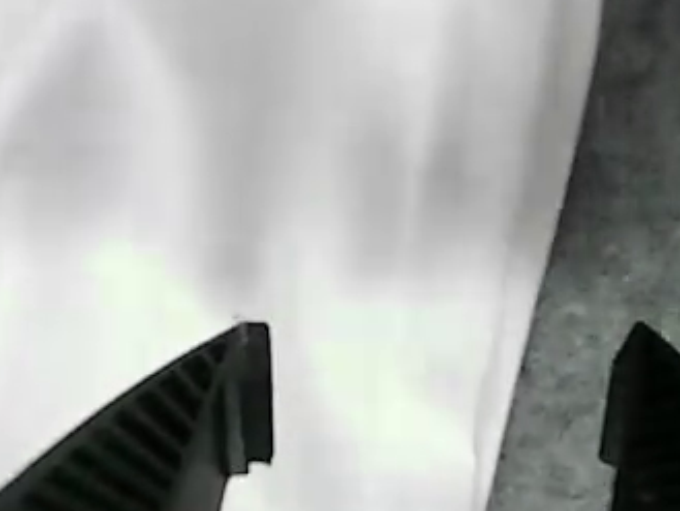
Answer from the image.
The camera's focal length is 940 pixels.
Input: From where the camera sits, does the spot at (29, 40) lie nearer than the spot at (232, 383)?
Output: No.
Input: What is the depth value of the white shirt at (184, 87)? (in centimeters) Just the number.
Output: 13.6
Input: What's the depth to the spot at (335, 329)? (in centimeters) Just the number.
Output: 14.7
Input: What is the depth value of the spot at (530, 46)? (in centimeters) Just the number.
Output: 12.6
